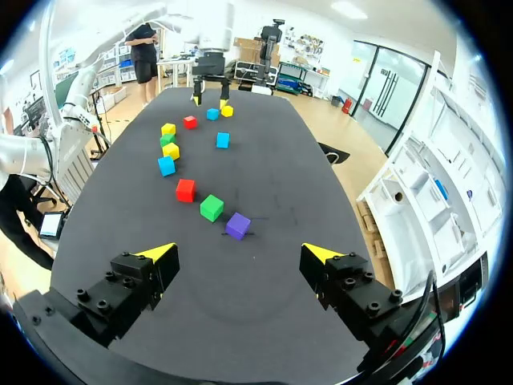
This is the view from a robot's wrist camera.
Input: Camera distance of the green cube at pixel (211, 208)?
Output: From where the picture was taken, the green cube at pixel (211, 208) is about 27.7 cm away.
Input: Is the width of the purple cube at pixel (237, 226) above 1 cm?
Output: yes
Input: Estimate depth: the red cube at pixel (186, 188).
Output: From where the picture was taken, the red cube at pixel (186, 188) is about 29.5 cm away.
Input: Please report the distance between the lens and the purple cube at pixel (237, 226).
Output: Along the camera's viewing axis, the purple cube at pixel (237, 226) is 26.3 cm out.
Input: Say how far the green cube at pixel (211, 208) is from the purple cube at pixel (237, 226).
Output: From the green cube at pixel (211, 208) to the purple cube at pixel (237, 226) it is 5.4 cm.
